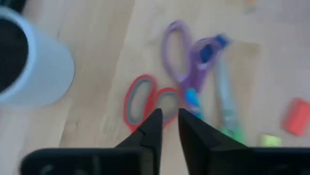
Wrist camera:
how far in front of the tool tip is the scissors at pixel (x=160, y=99), along the approach 95mm
What lateral correction lines the TCP up with the scissors at pixel (x=160, y=99)? 5mm to the left
